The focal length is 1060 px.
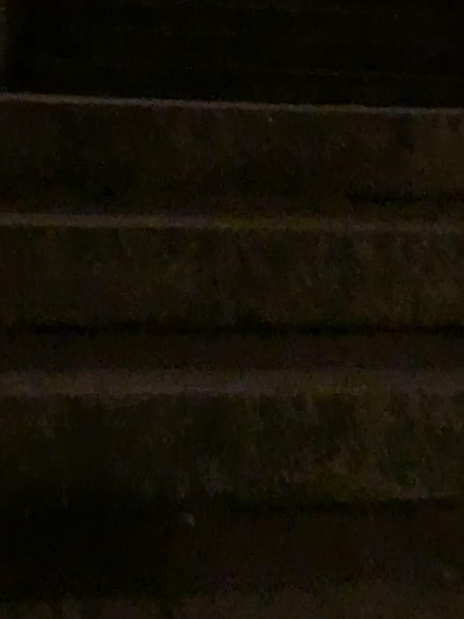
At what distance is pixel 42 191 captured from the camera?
6.04 ft

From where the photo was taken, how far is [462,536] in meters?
1.34

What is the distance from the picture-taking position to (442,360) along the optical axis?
1.54m

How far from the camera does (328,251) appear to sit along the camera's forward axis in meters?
1.67

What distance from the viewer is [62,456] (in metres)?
1.37

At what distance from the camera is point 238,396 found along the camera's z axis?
1392 mm

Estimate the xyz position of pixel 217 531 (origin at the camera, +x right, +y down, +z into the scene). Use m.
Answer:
(-0.02, 0.28, 1.35)

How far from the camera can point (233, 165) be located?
1934mm

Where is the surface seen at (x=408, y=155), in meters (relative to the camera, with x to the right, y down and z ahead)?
(0.33, -0.29, 1.99)

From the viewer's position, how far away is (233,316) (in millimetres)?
1662

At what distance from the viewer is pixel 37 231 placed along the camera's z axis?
63.6 inches
